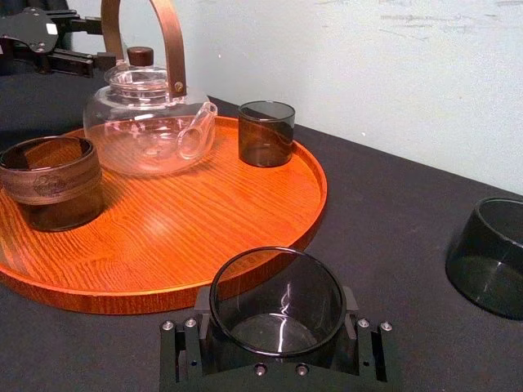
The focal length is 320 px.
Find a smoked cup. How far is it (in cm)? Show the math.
Pixel: (266, 133)
Endpoints: (238, 134), (292, 134)
Span in the image = 292 − 238 = 54 px
Real span ≈ 6.4 cm
Distance = focal length × real span ÷ span in the image = 320 × 6.4 ÷ 54 = 37.9 cm
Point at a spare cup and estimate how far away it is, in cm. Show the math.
Pixel: (489, 253)
Endpoints: (484, 199), (484, 309)
Span in the image = 309 − 199 = 110 px
Real span ≈ 8.0 cm
Distance = focal length × real span ÷ span in the image = 320 × 8.0 ÷ 110 = 23.3 cm
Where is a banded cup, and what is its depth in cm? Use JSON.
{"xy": [50, 181], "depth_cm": 23.7}
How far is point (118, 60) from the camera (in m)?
0.368
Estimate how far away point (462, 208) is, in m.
0.334
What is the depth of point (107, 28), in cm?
35.1
